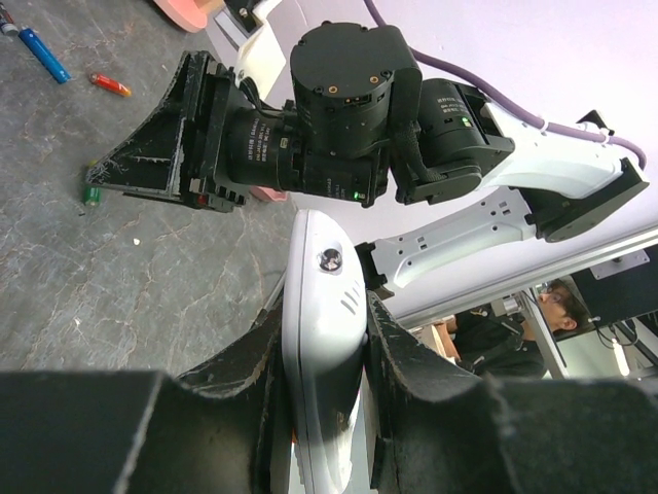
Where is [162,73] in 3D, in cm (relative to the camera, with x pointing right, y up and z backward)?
(-22.1, 22.3, -51.2)

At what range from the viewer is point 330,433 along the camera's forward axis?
10.3 cm

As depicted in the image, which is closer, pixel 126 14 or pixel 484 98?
pixel 484 98

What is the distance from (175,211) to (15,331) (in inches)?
8.31

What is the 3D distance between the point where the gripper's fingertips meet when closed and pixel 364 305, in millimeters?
44

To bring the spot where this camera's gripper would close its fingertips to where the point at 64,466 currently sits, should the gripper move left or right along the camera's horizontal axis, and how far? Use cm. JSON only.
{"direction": "left", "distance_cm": 1.8}

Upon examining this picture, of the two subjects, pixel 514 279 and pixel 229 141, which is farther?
pixel 514 279

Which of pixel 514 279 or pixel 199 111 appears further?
pixel 514 279

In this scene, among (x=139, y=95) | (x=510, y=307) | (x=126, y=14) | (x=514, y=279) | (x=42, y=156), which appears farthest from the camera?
(x=510, y=307)

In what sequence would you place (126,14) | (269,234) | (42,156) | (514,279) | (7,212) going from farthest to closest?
1. (514,279)
2. (269,234)
3. (126,14)
4. (42,156)
5. (7,212)

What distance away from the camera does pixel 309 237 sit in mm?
107

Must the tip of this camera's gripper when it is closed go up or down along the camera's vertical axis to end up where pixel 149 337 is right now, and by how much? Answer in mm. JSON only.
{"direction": "down", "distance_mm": 53}

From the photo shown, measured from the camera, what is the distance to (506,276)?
2.814 ft

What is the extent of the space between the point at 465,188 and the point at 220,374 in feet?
0.824

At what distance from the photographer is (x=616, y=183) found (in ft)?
1.239

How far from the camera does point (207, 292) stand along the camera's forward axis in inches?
16.50

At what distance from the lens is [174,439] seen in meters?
0.043

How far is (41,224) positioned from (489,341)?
1.558 m

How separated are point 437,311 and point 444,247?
43.1cm

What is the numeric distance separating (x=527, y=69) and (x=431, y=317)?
523mm

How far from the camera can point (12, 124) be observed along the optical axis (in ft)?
0.931

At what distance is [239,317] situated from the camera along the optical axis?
45.8 centimetres

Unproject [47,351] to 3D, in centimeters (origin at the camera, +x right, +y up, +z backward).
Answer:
(-17.7, -6.4, -24.5)

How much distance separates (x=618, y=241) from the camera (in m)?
0.790

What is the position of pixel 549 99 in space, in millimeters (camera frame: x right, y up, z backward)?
(395, 274, -737)

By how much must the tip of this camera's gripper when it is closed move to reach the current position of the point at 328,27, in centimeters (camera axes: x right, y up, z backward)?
(-0.1, 13.7, -6.5)

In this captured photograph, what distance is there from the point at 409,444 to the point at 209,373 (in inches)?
1.57
